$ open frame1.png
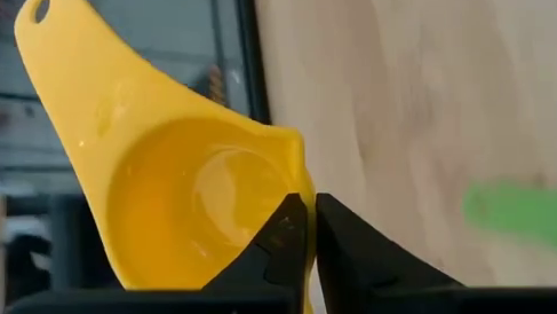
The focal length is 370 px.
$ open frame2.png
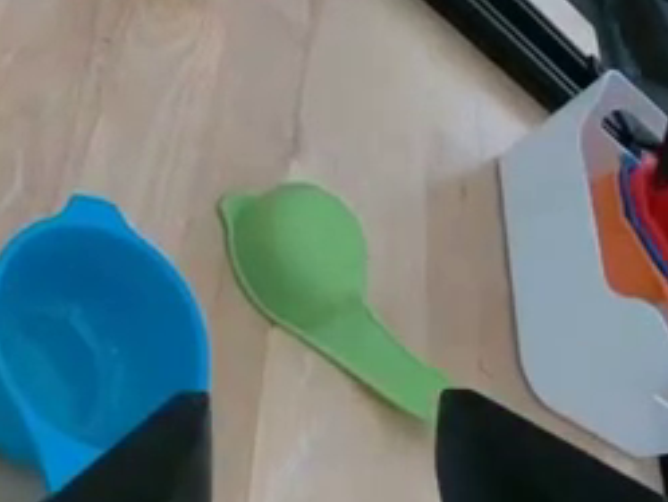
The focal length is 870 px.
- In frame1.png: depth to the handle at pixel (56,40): 0.13 m
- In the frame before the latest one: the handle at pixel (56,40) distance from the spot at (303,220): 0.11 m
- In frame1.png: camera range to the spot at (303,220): 0.08 m
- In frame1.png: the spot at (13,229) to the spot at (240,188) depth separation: 2.44 m
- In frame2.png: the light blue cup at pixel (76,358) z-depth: 0.26 m
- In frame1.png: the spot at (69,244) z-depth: 2.11 m
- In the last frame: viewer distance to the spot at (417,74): 0.52 m
